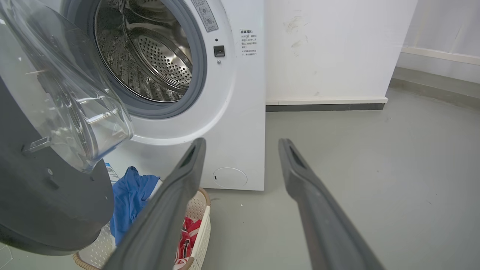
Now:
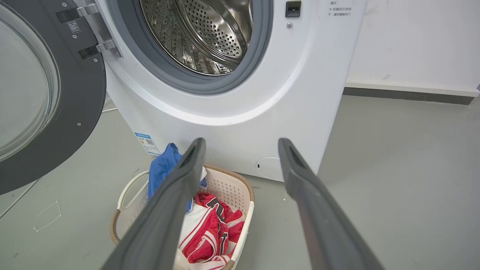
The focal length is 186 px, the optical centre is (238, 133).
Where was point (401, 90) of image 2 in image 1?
[330, 104]
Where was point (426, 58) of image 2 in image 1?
[343, 77]
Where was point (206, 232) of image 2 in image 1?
hidden
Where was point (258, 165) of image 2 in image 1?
[215, 177]
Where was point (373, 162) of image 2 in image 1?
[312, 164]
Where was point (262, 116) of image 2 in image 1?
[210, 132]
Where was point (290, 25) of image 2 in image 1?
[219, 62]
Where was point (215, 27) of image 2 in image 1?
[169, 60]
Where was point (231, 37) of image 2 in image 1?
[184, 69]
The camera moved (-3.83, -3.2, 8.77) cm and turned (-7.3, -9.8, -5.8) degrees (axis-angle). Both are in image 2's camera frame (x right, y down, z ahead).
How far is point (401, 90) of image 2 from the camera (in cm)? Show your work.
In image 1: (330, 104)
Lens distortion: too large to triangulate
Depth: about 82.1 cm
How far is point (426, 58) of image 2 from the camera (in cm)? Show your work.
In image 1: (343, 77)
Lens distortion: too large to triangulate
Depth: about 72.3 cm
